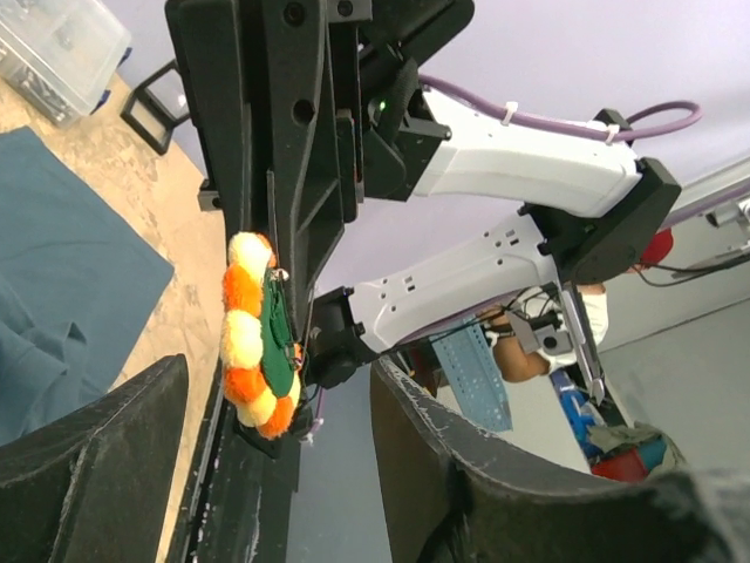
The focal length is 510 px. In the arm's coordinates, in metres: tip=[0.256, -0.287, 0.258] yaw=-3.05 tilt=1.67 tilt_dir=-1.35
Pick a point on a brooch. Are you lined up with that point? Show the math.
Brooch: pixel (251, 334)
Going straight down, the gripper lands at: (267, 373)
Gap right in the image: about -0.014 m
Gap up in the image: about 0.001 m
Image right, in the arm's axes = (cos(yaw), sin(yaw)) = (cos(-3.05), sin(-3.05)) = (-0.996, -0.091)
Image up, in the arm's axes = (-sin(yaw), cos(yaw)) = (0.091, -0.996)
Move = gap right * image right + gap up * image up = -0.014 * (-0.996, -0.091) + 0.001 * (0.091, -0.996) = (0.014, 0.000) m
New position = tip + move = (0.256, -0.287) + (0.014, 0.000) = (0.270, -0.287) m
Distance to move = sqrt(0.014^2 + 0.000^2) = 0.014 m
Lined up (within 0.02 m)? 0.014 < 0.02, so yes
